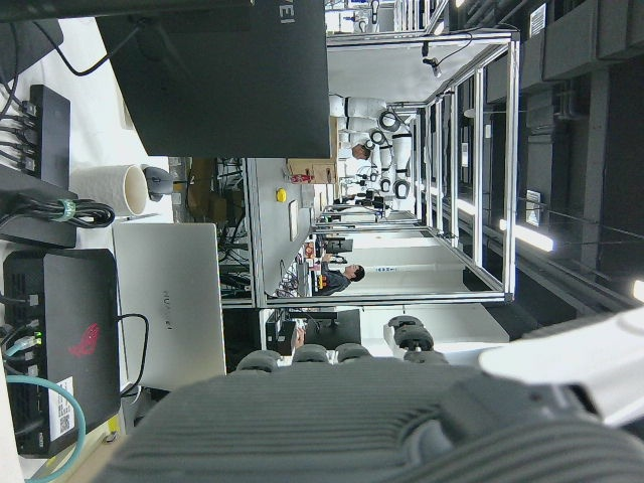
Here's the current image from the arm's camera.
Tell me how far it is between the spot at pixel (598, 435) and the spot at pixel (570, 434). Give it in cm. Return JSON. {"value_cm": 0.4}
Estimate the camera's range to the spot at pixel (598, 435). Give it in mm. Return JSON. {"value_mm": 69}
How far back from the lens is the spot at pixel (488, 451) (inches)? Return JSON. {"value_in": 2.7}
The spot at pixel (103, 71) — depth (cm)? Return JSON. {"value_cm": 77.2}
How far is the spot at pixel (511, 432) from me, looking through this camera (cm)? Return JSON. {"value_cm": 7.0}
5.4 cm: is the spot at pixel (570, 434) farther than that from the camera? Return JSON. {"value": true}
